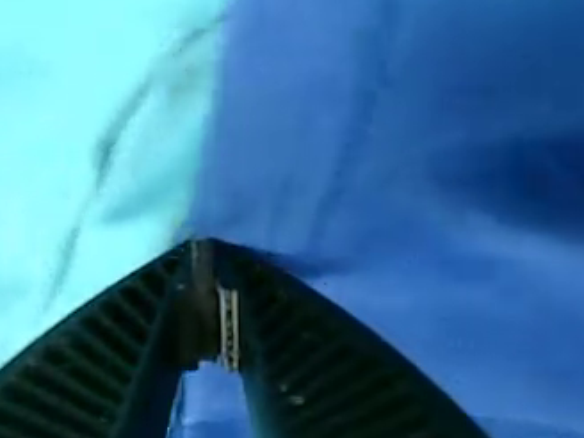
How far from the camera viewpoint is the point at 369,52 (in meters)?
0.11

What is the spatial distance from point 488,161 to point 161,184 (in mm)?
49

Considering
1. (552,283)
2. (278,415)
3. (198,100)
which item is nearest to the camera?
(278,415)

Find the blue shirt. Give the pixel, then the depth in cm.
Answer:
(552, 305), 14.1 cm

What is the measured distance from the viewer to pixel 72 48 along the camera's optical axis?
11.5 centimetres

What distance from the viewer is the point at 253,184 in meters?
0.12

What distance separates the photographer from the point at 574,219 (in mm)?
133

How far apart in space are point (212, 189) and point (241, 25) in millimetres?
26

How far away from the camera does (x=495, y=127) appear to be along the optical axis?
0.391 ft

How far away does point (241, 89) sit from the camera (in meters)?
0.11

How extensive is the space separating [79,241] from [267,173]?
3.2 cm

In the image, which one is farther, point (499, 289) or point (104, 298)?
point (499, 289)

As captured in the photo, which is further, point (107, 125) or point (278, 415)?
point (107, 125)

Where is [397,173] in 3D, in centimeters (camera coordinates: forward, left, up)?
(12.2, -1.6, 0.7)

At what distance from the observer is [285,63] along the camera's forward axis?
4.30 inches

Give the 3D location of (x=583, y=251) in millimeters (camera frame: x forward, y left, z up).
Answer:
(136, -47, -5)

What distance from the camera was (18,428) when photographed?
0.299ft

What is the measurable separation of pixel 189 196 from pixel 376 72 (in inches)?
1.35
